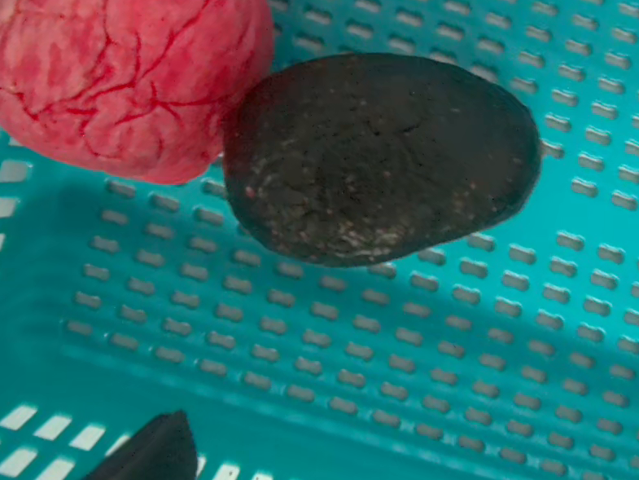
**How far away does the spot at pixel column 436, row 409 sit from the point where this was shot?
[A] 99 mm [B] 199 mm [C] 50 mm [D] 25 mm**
[B]

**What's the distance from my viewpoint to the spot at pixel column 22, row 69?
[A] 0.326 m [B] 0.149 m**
[B]

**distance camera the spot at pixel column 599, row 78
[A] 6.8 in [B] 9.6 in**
[A]

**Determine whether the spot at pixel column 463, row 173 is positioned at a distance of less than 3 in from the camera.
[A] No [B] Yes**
[A]

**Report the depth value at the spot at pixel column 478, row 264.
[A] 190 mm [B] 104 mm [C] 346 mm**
[A]

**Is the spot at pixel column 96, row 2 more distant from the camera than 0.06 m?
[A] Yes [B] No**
[A]

